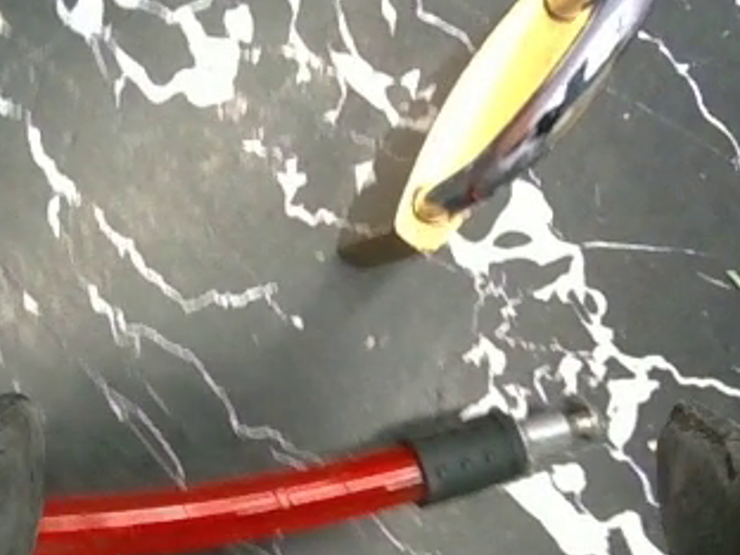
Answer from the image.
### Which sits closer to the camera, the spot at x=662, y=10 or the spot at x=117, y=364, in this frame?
spot at x=117, y=364

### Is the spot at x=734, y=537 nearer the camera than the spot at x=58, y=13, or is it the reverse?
spot at x=734, y=537

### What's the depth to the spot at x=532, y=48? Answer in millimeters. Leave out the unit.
199

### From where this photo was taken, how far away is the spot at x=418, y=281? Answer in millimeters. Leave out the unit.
244

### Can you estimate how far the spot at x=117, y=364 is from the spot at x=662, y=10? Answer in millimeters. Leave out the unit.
162

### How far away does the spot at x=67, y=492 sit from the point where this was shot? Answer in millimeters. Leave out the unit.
222

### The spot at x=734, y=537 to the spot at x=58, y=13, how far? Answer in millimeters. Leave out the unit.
181

